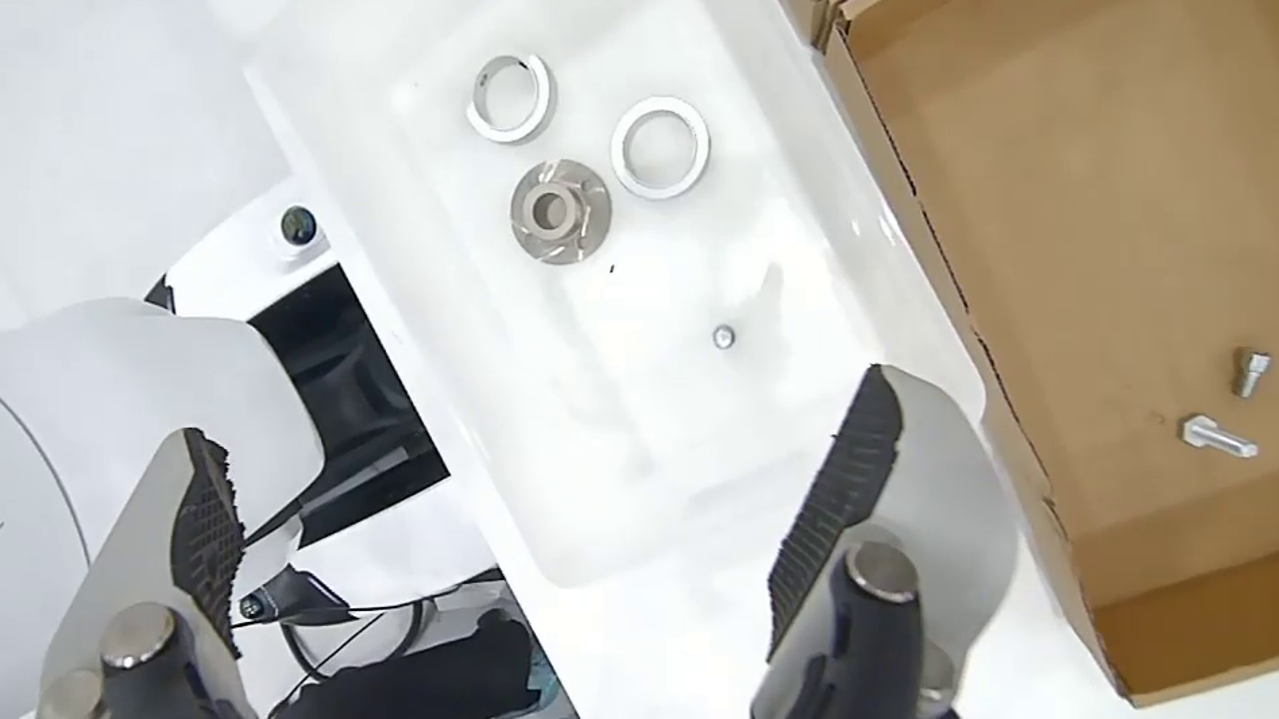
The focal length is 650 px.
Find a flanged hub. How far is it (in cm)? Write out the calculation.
Position in the image: (560, 207)
Edges: (560, 159), (560, 265)
Size in the image = 265 - 159 = 106 px
Actual size ≈ 5.6 cm
Depth = focal length · actual size / size in the image = 650 · 5.6 / 106 = 34.3 cm
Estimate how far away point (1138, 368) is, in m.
0.283
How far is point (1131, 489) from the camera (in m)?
0.294
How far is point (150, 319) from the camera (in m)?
0.430
